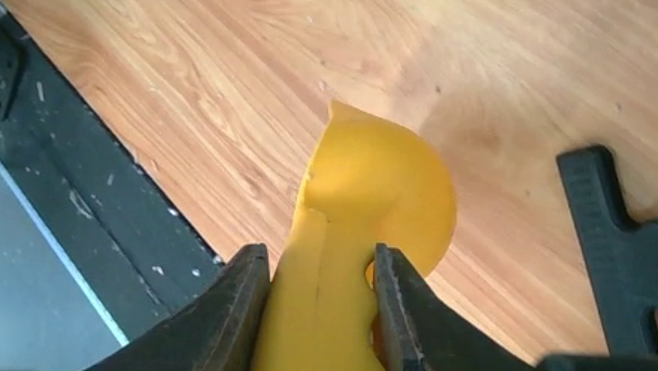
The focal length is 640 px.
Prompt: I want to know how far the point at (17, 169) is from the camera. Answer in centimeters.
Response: approx. 54.8 cm

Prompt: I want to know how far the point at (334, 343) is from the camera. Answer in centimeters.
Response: approx. 10.6 cm

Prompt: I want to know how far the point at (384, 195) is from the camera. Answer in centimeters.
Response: approx. 18.4 cm

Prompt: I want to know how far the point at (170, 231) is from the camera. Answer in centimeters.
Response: approx. 43.5 cm

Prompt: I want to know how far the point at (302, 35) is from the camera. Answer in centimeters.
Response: approx. 34.8 cm

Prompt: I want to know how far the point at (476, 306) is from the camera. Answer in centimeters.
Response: approx. 30.5 cm

